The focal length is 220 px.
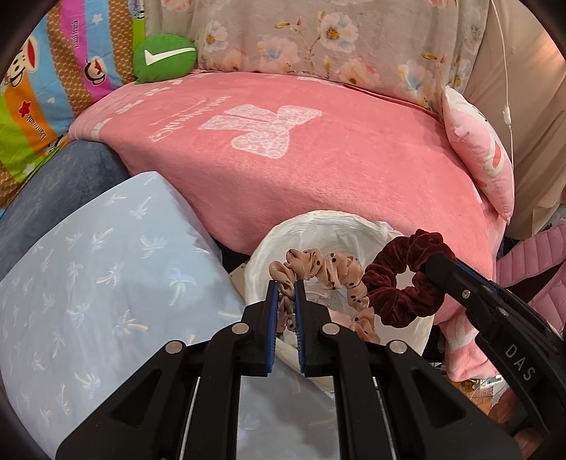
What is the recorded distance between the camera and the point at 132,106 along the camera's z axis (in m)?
0.524

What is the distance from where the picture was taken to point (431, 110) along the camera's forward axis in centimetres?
63.4

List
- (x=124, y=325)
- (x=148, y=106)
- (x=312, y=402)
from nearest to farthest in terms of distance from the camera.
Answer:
(x=312, y=402)
(x=124, y=325)
(x=148, y=106)

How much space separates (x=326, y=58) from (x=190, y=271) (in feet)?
2.889

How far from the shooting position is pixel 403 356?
0.199 feet

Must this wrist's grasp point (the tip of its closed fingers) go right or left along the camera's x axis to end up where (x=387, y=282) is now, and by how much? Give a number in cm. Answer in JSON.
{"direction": "right", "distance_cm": 7.3}

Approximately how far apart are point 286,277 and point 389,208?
25.4 centimetres

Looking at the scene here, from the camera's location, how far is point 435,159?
428 millimetres

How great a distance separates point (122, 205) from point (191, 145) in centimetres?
17.7

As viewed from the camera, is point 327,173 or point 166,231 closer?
point 166,231

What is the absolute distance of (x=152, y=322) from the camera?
0.687 ft

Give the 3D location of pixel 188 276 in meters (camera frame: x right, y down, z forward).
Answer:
(-0.128, 0.059, 0.256)

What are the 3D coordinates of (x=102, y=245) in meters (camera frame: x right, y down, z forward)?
(-0.306, 0.023, 0.262)

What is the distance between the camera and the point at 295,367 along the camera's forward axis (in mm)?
188

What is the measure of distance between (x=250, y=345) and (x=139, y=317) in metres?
0.227

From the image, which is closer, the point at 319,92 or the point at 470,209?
the point at 470,209

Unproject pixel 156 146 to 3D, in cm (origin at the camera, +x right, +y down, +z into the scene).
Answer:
(-28.5, -18.4, 38.5)

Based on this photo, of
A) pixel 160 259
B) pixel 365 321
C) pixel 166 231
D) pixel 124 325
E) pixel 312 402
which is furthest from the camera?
pixel 166 231

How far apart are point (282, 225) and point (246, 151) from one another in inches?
6.28

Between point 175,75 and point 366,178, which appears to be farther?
point 175,75

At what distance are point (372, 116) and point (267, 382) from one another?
0.647m

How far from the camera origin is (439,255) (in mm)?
114

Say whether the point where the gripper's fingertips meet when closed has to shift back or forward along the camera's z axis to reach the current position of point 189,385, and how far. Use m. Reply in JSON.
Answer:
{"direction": "back", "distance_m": 0.070}

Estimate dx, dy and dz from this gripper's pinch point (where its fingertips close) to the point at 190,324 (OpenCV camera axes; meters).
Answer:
(-0.112, 0.073, 0.087)

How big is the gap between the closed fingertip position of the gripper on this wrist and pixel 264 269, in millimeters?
143

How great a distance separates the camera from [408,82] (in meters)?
0.588

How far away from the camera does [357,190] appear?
0.326 meters
